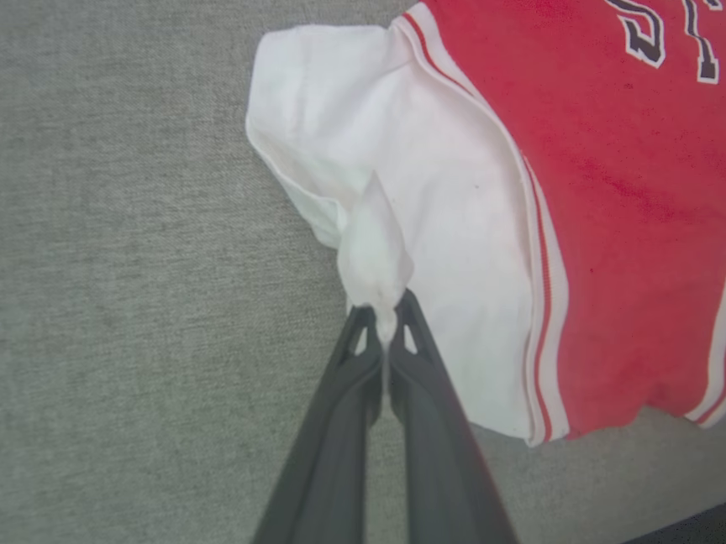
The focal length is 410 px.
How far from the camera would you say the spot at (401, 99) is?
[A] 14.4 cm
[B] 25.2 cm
A
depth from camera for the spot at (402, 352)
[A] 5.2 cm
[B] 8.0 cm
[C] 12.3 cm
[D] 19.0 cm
B
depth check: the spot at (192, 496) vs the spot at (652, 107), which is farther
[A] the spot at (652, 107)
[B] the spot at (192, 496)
A
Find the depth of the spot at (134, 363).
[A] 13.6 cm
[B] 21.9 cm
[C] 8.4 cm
A
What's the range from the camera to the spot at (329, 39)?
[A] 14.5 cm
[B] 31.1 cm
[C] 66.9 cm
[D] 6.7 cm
A
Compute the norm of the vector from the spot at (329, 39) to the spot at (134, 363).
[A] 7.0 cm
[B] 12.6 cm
B
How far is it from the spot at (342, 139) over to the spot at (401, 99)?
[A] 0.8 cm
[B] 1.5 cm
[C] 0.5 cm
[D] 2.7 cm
D
